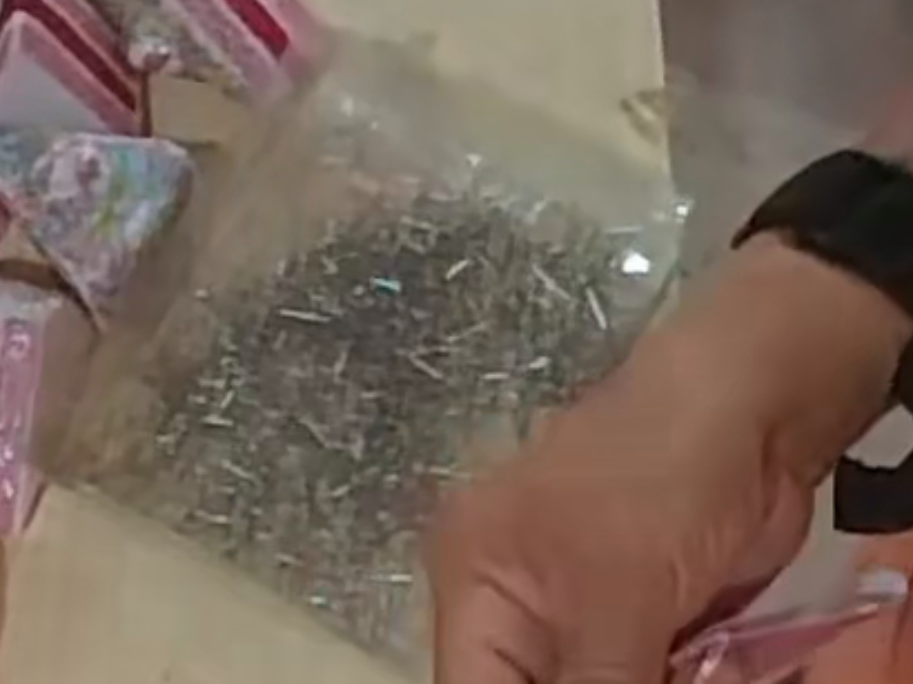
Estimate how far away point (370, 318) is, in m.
0.569
